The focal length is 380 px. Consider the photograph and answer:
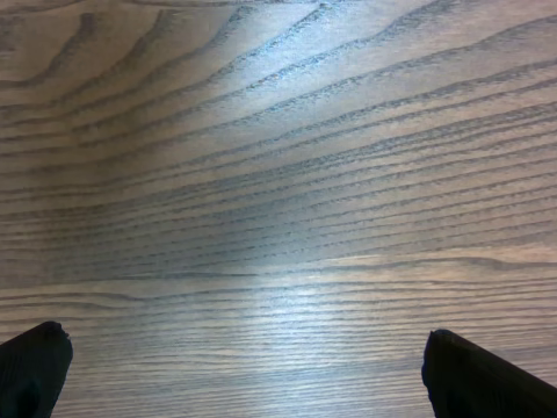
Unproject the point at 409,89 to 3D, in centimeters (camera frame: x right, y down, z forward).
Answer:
(5.9, -5.4, 17.5)

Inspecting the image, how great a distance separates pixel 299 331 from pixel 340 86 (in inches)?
5.25

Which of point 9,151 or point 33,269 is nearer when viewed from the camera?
point 9,151

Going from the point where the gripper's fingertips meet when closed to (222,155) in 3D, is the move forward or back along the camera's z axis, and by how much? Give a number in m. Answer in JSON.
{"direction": "forward", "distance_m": 0.078}

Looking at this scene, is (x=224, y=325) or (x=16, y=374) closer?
(x=16, y=374)

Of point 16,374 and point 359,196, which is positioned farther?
point 359,196

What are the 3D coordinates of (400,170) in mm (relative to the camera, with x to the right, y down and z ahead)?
(59, -19, 189)

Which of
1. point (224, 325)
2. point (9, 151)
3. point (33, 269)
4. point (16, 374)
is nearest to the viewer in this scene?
point (16, 374)

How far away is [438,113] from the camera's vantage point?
181 mm

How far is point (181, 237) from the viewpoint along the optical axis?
18.4 cm

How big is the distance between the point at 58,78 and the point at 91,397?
0.179 metres

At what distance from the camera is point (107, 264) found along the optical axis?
183 millimetres

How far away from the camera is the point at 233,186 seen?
17.9cm

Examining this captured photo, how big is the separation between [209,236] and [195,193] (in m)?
0.023

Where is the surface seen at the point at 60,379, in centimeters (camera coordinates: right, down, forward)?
(-5.4, 4.3, 8.9)

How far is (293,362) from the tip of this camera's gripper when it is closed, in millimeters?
142

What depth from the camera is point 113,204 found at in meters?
0.173

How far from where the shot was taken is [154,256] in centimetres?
18.6

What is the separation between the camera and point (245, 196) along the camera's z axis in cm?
18.2

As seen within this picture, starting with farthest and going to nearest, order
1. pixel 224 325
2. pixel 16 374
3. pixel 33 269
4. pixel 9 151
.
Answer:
pixel 224 325
pixel 33 269
pixel 9 151
pixel 16 374

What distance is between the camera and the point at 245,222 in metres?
0.187

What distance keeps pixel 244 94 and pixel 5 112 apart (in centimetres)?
10.3

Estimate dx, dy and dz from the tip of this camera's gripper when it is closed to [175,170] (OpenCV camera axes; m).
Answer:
(-0.039, -0.052, 0.077)

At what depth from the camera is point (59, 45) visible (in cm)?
14.6

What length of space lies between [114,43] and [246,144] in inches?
2.72

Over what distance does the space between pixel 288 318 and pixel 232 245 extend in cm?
5.6

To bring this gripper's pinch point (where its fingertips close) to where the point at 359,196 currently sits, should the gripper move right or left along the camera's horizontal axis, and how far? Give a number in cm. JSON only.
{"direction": "right", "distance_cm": 4.8}
